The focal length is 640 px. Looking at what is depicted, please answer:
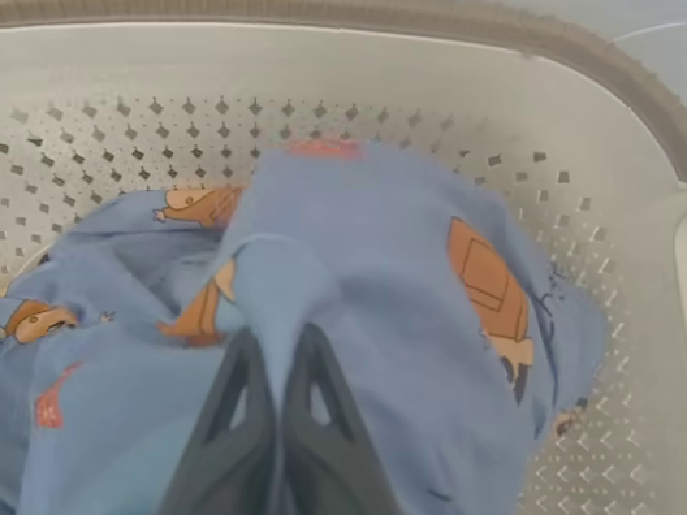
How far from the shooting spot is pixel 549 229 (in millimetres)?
265

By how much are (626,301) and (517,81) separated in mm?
87

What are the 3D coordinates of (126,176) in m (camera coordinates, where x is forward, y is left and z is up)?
(0.282, 0.100, 0.037)

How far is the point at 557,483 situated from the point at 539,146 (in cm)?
13.3

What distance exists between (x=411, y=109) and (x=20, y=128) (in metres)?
0.155

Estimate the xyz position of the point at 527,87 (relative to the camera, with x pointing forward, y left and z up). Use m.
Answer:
(0.229, -0.065, 0.061)

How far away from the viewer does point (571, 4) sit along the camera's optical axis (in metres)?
0.224

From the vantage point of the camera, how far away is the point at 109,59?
8.47 inches

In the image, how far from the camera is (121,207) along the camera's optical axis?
0.935ft

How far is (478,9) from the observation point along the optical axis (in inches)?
8.48

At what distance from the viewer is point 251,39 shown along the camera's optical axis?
0.701 ft

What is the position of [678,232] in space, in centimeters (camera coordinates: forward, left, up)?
(21.1, -10.6, 0.8)

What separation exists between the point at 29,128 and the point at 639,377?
0.245m

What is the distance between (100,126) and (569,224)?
0.628ft

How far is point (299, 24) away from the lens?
0.691ft

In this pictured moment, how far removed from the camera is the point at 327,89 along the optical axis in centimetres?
24.2

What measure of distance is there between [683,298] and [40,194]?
10.06 inches

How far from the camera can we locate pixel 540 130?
24.3 cm
